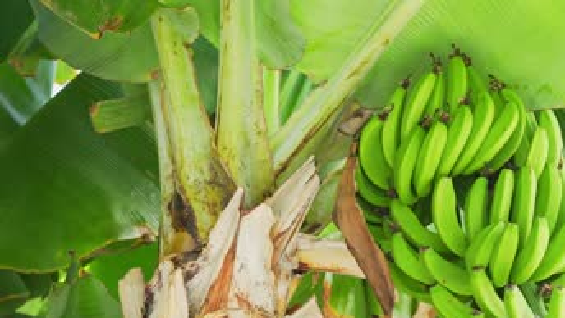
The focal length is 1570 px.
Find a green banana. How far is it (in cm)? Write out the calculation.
Pixel: (393, 125)
Endpoints: (388, 164), (404, 81)
Apparent span = √((404 − 388)² + (164 − 81)²) = 85 px
Real span ≈ 16.5 cm
Distance = focal length × real span ÷ apparent span = 1570 × 16.5 ÷ 85 = 304.8 cm
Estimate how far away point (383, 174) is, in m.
3.051
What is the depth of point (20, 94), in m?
3.979
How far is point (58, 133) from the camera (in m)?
3.586
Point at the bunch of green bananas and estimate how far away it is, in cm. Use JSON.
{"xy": [488, 223], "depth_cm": 292.5}
